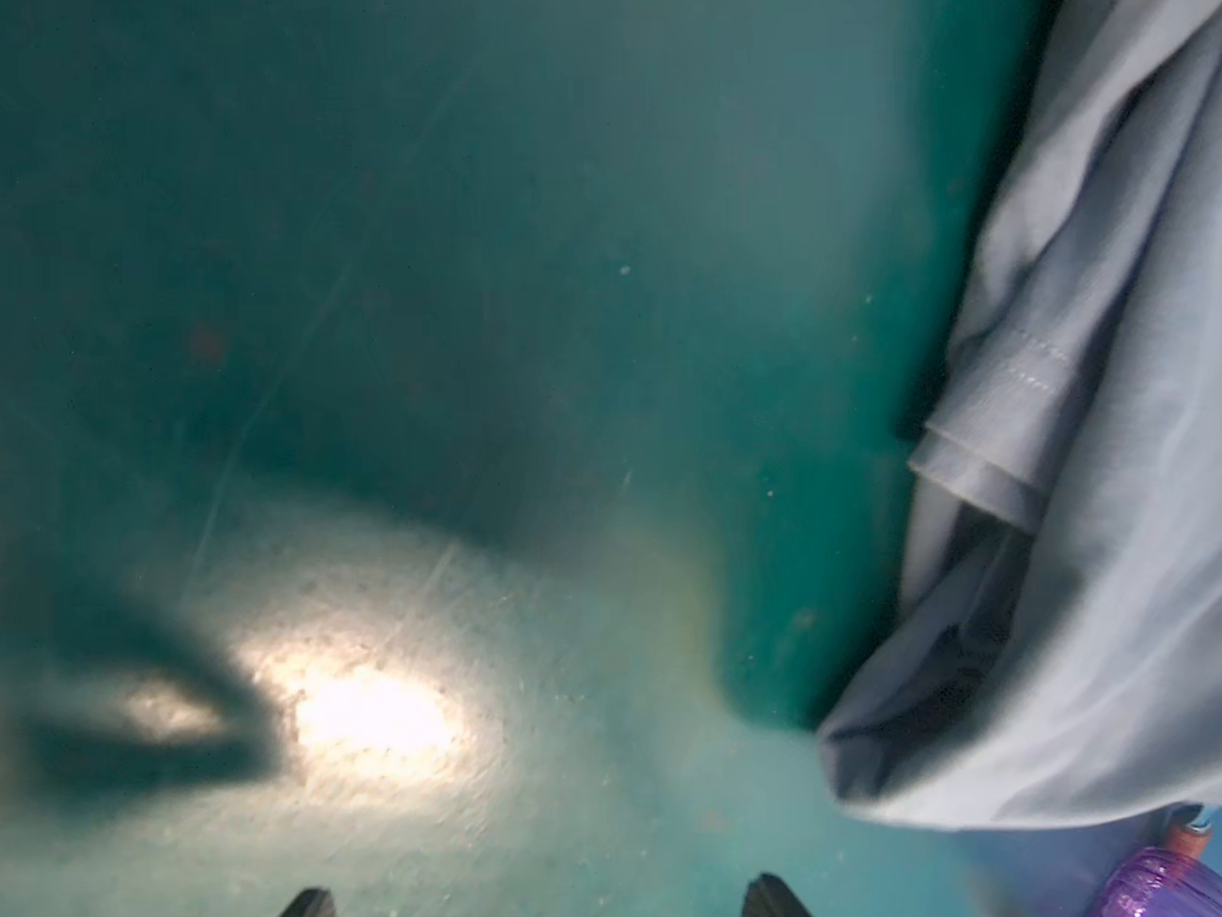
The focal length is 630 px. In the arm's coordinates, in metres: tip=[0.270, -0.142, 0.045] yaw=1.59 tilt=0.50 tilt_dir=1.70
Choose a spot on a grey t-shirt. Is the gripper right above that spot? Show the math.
Grey t-shirt: pixel (1201, 419)
Spot straight below the gripper: (442, 730)
Error right in the image ≈ 0.155 m
Error up in the image ≈ 0.048 m
Image right, in the arm's axes = (cos(yaw), sin(yaw)) = (cos(1.59), sin(1.59)) = (-0.019, 1.000)
Image up, in the arm's axes = (-sin(yaw), cos(yaw)) = (-1.000, -0.019)
Move = error right × image right + error up × image up = 0.155 × (-0.019, 1.000) + 0.048 × (-1.000, -0.019) = (-0.051, 0.154) m
New position = tip + move = (0.270, -0.142) + (-0.051, 0.154) = (0.219, 0.012) m
Distance to move = √((-0.051)² + 0.154²) = 0.162 m
Lined up (within 0.02 m)? 0.162 ≥ 0.02, so no
